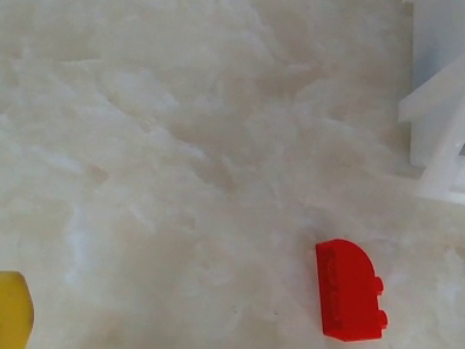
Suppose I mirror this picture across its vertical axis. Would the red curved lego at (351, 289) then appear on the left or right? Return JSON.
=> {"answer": "left"}
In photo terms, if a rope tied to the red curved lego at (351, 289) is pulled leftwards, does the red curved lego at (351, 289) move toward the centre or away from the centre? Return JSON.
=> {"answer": "toward the centre"}
